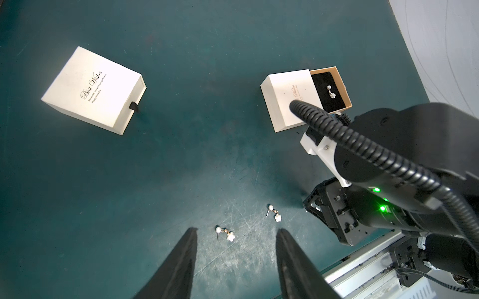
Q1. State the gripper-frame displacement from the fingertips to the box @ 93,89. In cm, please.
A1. left by 17.8 cm, then up by 5.0 cm, then forward by 15.4 cm

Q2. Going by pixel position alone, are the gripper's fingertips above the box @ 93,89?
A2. no

